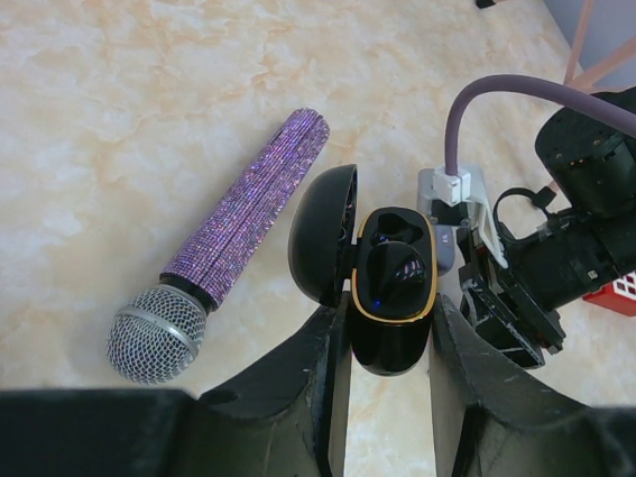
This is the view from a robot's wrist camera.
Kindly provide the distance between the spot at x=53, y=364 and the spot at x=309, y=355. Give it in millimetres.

252 millimetres

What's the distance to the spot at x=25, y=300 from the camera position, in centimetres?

30.0 centimetres

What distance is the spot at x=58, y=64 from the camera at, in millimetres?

361 millimetres

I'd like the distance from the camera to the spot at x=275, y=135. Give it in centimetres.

38.7 centimetres

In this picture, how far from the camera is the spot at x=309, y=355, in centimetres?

9.5 centimetres

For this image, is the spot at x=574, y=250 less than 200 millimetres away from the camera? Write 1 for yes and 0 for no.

0

